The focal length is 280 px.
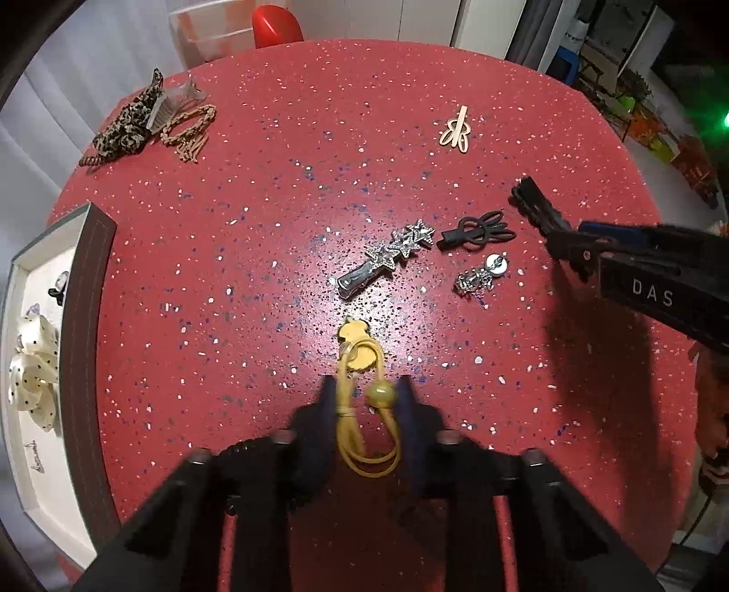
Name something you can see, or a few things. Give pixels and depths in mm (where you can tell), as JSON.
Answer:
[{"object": "beige bunny clip", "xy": [456, 130], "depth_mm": 174}, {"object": "red chair", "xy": [275, 25]}, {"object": "open jewelry box", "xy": [86, 318]}, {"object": "black bunny clip", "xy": [478, 229], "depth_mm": 148}, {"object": "red table", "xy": [273, 205], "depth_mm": 152}, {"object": "rhinestone earring", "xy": [480, 275], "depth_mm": 141}]

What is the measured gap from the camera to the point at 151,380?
12.2cm

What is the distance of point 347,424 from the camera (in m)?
0.119

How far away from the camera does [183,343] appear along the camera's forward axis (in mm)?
129

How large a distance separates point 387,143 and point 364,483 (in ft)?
0.670

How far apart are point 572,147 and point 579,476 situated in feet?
0.933

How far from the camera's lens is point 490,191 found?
0.162m

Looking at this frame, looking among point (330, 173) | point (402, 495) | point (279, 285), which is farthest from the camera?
point (330, 173)

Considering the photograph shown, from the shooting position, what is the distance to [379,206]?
0.504 ft

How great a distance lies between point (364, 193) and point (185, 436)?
6.69 inches

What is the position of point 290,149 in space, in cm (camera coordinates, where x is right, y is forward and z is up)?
(-5.3, 16.6, 11.0)

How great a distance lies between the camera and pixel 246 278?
5.48 inches

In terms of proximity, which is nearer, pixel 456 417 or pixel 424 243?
pixel 456 417

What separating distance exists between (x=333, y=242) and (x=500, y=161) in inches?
5.55

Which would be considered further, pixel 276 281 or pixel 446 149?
pixel 446 149

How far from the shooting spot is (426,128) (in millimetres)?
176

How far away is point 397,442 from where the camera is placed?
11.9 cm

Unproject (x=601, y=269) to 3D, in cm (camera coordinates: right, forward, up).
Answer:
(9.4, 8.3, 1.6)
